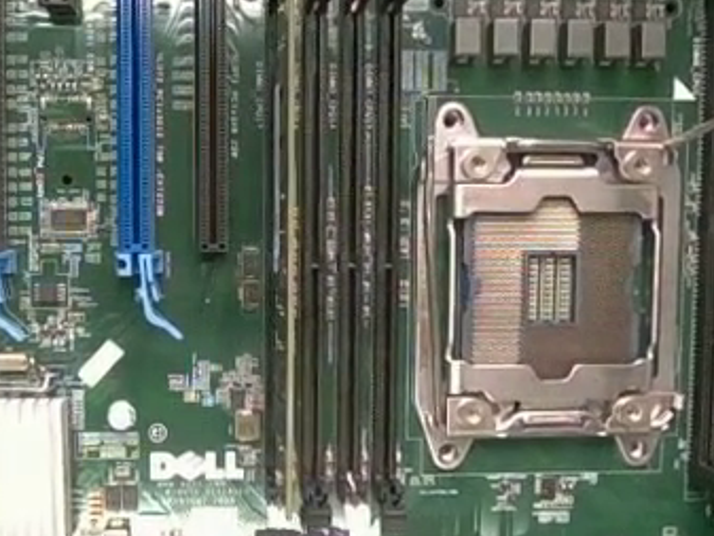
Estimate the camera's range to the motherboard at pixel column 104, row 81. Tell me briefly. Roughly 22.3 centimetres.
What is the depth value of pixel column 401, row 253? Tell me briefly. Depth: 23.8 centimetres.
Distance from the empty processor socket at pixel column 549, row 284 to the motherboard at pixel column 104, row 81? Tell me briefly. My estimate is 13.7 centimetres.
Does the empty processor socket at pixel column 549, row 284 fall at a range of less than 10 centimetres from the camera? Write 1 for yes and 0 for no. 0
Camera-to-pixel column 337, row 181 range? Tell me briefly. Maybe 23.3 centimetres.
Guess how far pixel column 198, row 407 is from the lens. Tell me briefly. Roughly 23.1 centimetres.
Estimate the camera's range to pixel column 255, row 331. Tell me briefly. 23.3 centimetres.
